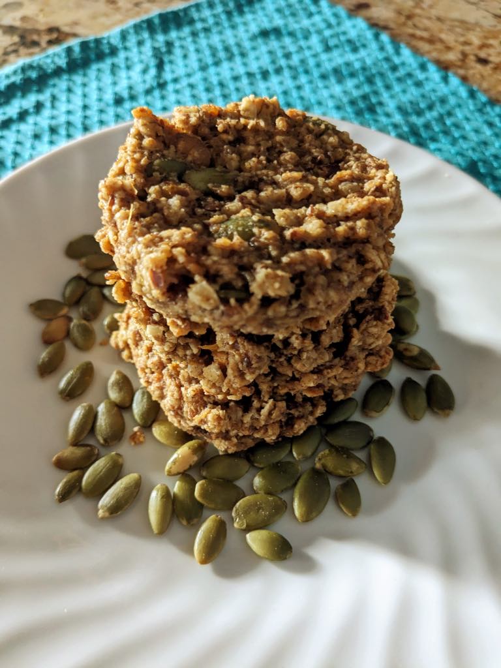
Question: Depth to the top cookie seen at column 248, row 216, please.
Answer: I'd estimate 22 centimetres.

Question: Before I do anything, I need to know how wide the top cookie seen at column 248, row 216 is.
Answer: That'd be about 6 centimetres.

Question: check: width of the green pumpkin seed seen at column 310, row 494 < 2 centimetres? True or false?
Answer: True.

